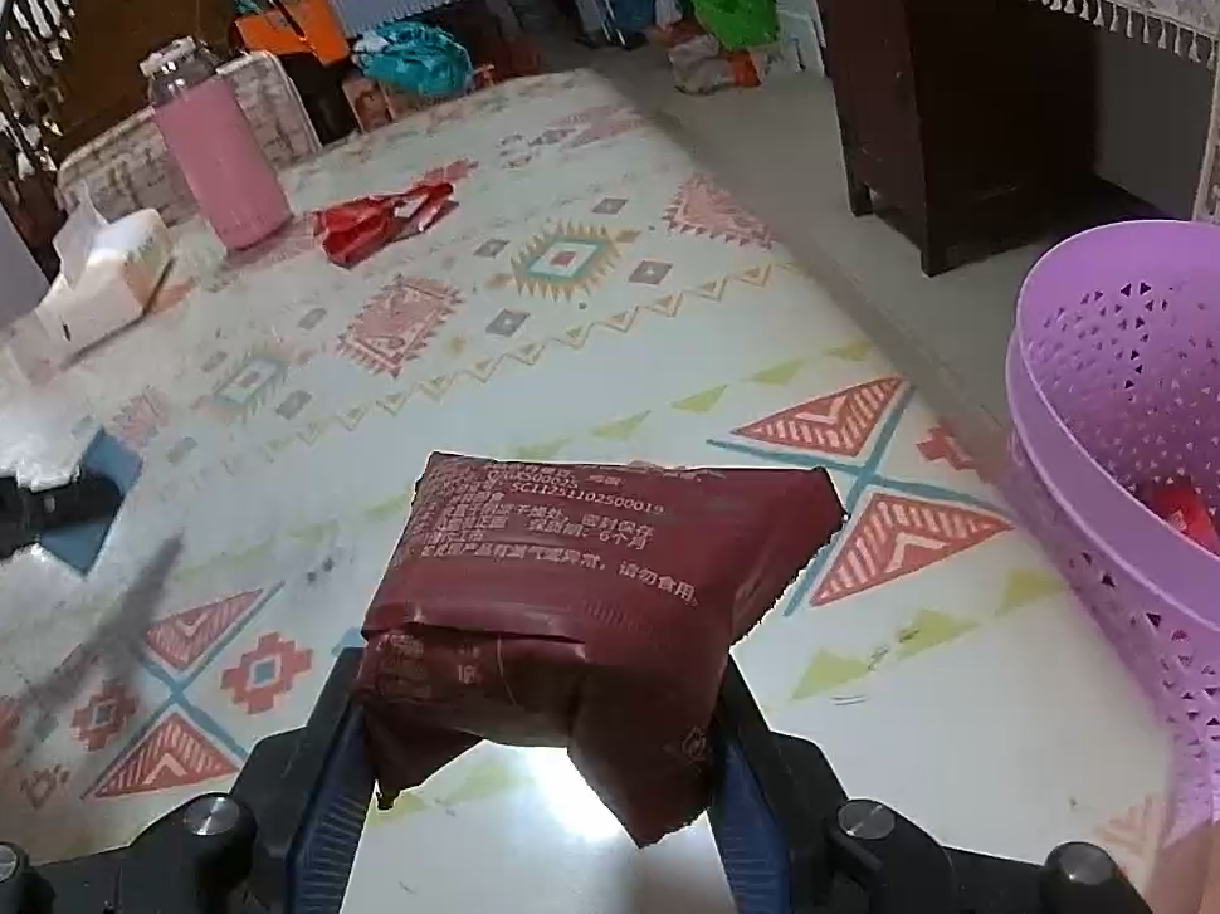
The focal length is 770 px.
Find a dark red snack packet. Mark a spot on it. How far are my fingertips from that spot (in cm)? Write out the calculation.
Where the fingertips would meet: at (538, 679), depth ≈ 12.9 cm
Dark red snack packet: at (596, 594), depth ≈ 9.4 cm
Forward = object depth − fingertip depth = 9.4 − 12.9 = -3.5 cm
Right of the fingertips ≈ 0.7 cm
Down from the fingertips ≈ -2.1 cm
Distance = √(forward² + right² + down²) = √((-3.5)² + 0.7² + (-2.1)²) = 4.1 cm
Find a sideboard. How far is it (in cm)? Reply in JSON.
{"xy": [1024, 15], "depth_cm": 110.5}
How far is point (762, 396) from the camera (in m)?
0.269
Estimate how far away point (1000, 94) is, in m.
1.224
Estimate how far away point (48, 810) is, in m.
0.228
